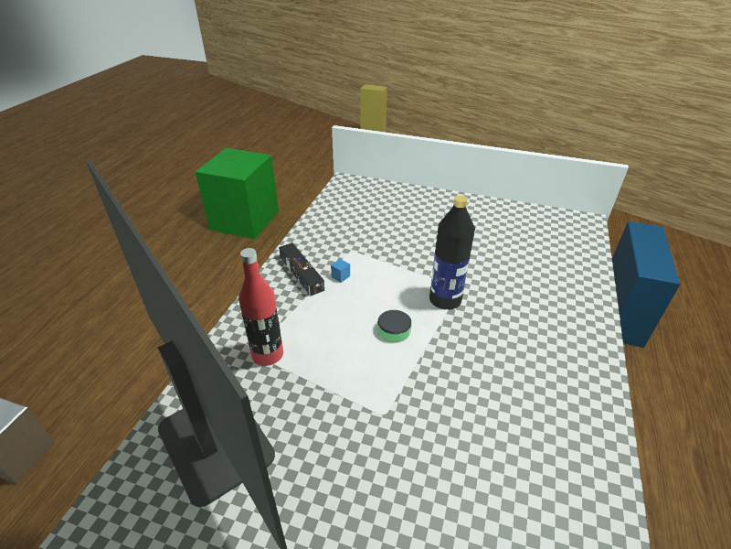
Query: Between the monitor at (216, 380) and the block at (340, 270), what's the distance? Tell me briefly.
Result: 0.780 meters
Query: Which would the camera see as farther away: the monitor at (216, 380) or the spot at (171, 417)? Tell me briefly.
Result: The spot at (171, 417), by depth.
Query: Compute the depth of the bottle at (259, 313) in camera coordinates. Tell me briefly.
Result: Close to 0.983 meters.
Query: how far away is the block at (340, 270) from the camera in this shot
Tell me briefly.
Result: It's 1.291 meters away.
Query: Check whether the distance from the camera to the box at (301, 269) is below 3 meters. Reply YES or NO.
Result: YES.
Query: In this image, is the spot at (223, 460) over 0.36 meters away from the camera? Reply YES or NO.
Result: YES.
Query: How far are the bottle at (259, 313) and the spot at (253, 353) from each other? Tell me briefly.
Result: Around 0.140 meters, point to point.
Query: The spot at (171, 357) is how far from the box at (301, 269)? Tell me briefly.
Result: Around 0.585 meters, point to point.
